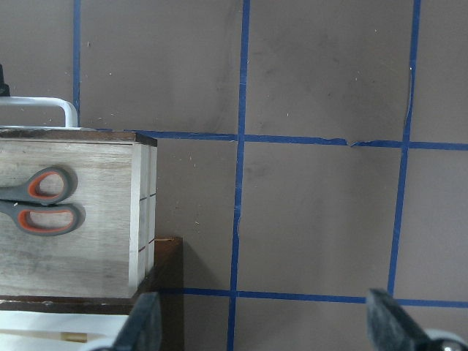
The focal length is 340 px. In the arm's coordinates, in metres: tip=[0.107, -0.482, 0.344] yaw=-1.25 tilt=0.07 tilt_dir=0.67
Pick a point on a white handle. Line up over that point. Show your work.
White handle: at (69, 109)
Where the gripper would land: (251, 205)
Error right in the picture: about -0.187 m
Error up in the picture: about 0.124 m
Picture right, in the arm's axes = (cos(yaw), sin(yaw)) = (cos(-1.25), sin(-1.25)) = (0.315, -0.949)
Picture up, in the arm's axes = (-sin(yaw), cos(yaw)) = (0.949, 0.315)
Move = error right * picture right + error up * picture up = -0.187 * (0.315, -0.949) + 0.124 * (0.949, 0.315) = (0.059, 0.217) m
Target = tip + move = (0.107, -0.482) + (0.059, 0.217) = (0.166, -0.265) m
Distance to move = sqrt(0.059^2 + 0.217^2) = 0.225 m
Lined up to begin with (within 0.02 m)? 0.225 >= 0.02, so no
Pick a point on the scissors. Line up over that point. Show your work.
Scissors: at (23, 201)
Where the gripper would land: (251, 205)
Error right in the picture: about -0.257 m
Error up in the picture: about 0.028 m
Picture right, in the arm's axes = (cos(yaw), sin(yaw)) = (cos(-1.25), sin(-1.25)) = (0.315, -0.949)
Picture up, in the arm's axes = (-sin(yaw), cos(yaw)) = (0.949, 0.315)
Move = error right * picture right + error up * picture up = -0.257 * (0.315, -0.949) + 0.028 * (0.949, 0.315) = (-0.054, 0.253) m
Target = tip + move = (0.107, -0.482) + (-0.054, 0.253) = (0.053, -0.229) m
Distance to move = sqrt((-0.054)^2 + 0.253^2) = 0.259 m
Lined up to begin with (within 0.02 m)? 0.259 >= 0.02, so no
